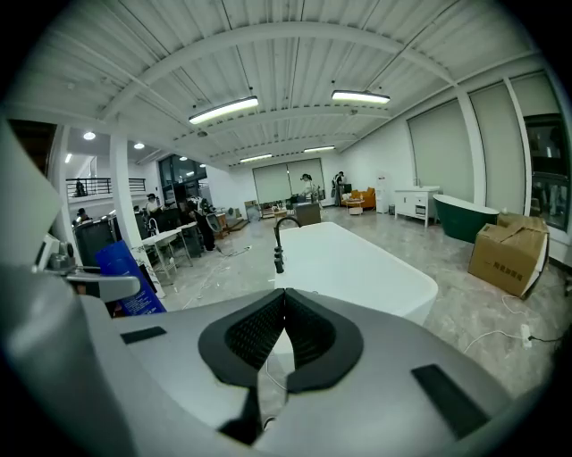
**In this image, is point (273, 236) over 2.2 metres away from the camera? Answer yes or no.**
yes

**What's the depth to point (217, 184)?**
roughly 5.17 metres

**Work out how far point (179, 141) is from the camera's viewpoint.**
roughly 2.39 metres

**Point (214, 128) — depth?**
roughly 2.38 metres

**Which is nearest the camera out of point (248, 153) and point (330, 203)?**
point (248, 153)

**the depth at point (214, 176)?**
roughly 5.10 metres

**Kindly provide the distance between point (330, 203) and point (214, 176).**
roughly 4.97 metres

